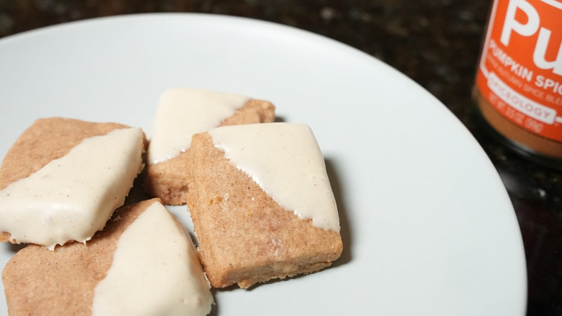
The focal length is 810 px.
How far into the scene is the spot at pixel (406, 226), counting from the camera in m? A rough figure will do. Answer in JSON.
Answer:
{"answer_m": 0.27}
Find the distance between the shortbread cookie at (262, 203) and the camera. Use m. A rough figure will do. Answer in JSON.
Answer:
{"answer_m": 0.25}
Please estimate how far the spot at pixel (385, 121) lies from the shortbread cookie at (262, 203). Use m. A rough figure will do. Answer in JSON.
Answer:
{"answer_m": 0.07}
